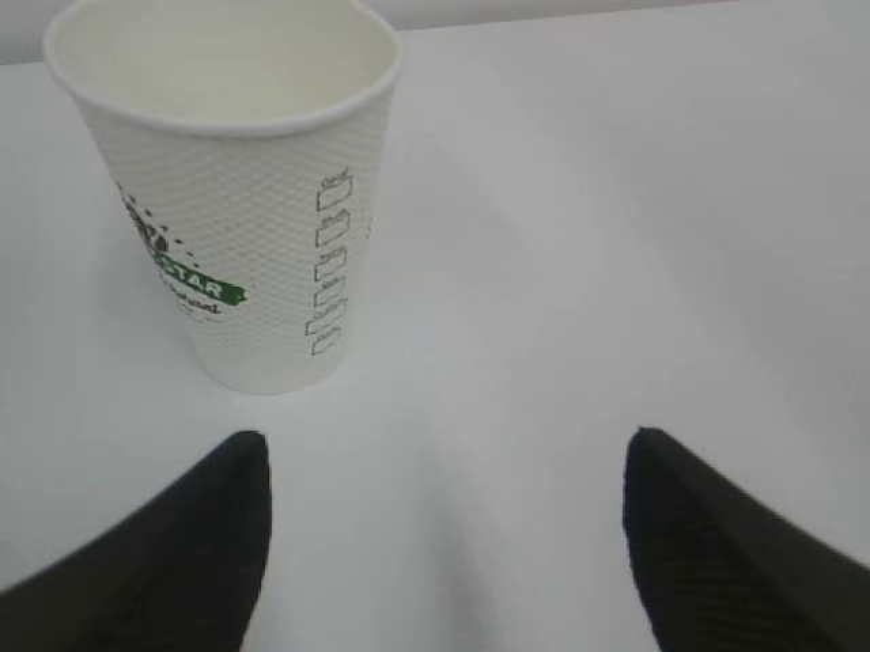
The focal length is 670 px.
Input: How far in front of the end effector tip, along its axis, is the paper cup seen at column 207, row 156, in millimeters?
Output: Around 55 millimeters
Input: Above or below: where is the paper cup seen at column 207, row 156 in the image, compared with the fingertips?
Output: Above
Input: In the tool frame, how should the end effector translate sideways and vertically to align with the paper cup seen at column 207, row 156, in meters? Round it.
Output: 0.05 meters left; 0.05 meters up
